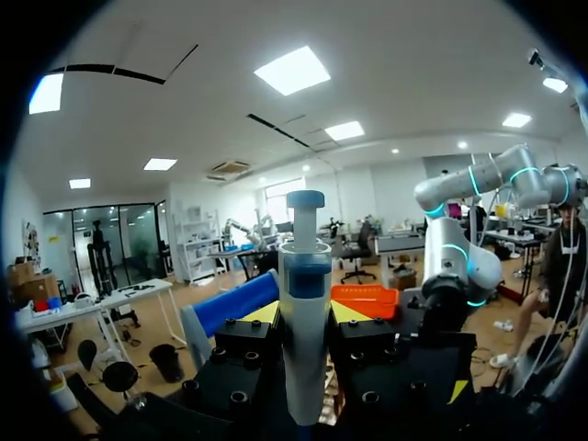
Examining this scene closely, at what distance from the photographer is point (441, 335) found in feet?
0.660

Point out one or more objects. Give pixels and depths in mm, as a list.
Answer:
- pipette (305, 266): 76 mm

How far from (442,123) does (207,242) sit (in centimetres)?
591.2

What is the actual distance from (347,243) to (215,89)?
3.522 meters

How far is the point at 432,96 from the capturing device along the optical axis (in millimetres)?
1777

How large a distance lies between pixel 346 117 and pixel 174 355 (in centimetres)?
357.3

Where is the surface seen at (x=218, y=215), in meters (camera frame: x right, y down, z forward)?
(-2.384, -0.401, 5.110)

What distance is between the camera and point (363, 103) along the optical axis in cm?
218.0

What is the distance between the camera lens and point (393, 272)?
2.517 metres

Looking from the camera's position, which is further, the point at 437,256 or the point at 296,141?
the point at 296,141

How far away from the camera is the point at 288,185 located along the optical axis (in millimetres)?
6055

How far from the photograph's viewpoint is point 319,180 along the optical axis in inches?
223.82

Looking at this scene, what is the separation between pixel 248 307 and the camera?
413 mm

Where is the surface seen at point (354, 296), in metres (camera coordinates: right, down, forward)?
(0.228, 0.297, 0.817)

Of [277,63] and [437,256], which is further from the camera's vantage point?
[277,63]

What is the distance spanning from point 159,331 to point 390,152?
5609 mm

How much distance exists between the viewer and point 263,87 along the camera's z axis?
1695 millimetres

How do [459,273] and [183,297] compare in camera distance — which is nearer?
[459,273]
